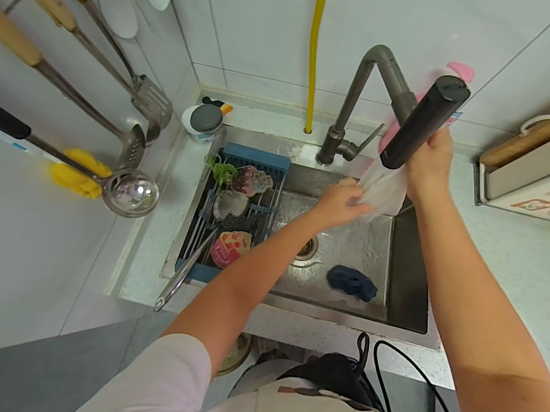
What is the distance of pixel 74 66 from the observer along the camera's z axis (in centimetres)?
36.1

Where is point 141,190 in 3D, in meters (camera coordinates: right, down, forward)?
(-0.243, -0.029, 0.431)

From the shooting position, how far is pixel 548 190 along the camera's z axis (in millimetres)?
502

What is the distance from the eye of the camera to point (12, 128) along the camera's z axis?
10.27 inches

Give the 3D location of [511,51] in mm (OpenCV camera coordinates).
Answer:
(450, -294, 449)

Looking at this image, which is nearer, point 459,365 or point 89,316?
point 459,365

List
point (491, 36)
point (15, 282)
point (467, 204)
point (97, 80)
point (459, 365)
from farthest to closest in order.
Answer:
1. point (467, 204)
2. point (491, 36)
3. point (97, 80)
4. point (15, 282)
5. point (459, 365)

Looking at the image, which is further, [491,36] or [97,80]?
[491,36]

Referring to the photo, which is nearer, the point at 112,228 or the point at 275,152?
the point at 112,228

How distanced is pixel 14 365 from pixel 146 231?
0.992ft

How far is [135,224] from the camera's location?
1.838 ft

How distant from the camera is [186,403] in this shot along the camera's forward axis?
18.9cm

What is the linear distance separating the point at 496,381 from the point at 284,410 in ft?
0.69

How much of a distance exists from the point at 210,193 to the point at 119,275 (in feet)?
0.94

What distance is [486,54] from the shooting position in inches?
18.38

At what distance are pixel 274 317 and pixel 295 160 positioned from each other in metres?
0.41

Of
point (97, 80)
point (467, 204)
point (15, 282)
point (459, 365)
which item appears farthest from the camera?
point (467, 204)

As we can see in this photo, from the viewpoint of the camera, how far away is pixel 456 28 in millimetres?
459

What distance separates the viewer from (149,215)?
0.60 meters

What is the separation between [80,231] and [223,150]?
1.266 feet

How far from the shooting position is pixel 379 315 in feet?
2.37

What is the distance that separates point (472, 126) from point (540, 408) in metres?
0.66

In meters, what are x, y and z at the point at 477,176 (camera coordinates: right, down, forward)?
(0.570, -0.083, 0.667)
